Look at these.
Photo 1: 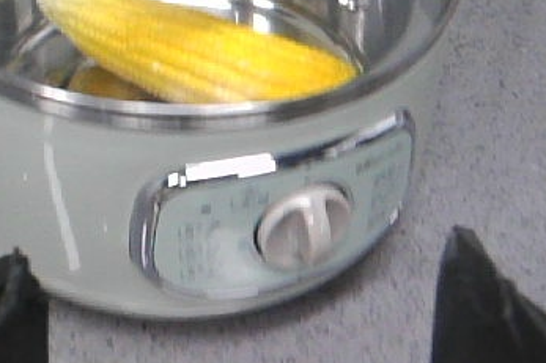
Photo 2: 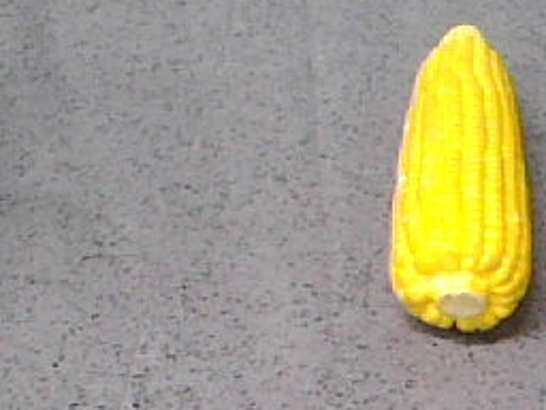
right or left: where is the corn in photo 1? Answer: Left
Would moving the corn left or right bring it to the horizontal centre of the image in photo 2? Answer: Left
